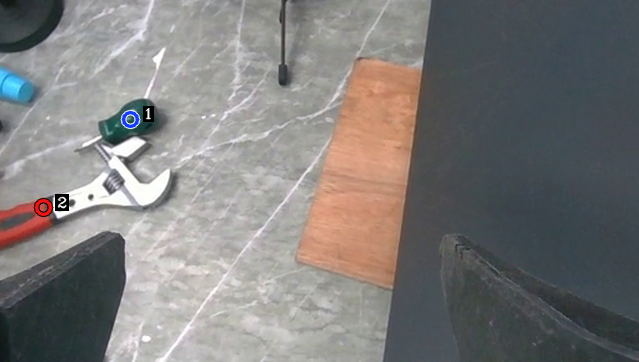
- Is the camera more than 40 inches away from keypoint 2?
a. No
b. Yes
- a. No
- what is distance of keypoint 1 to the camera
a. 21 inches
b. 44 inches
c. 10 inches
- a. 21 inches
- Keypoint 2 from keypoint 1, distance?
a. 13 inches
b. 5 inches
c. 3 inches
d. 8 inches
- b. 5 inches
